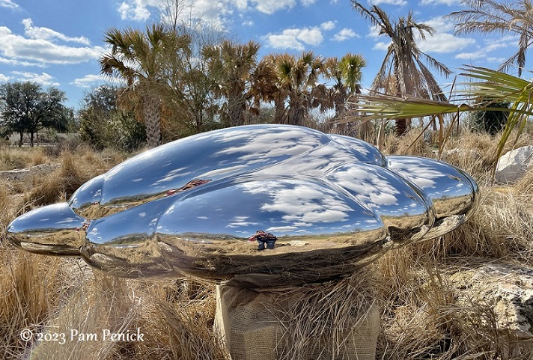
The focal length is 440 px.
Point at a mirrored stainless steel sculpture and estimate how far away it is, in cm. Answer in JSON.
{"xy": [243, 200], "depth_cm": 165.5}
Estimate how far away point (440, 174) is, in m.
2.054
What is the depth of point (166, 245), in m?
1.695
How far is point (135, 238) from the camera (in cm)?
172.2
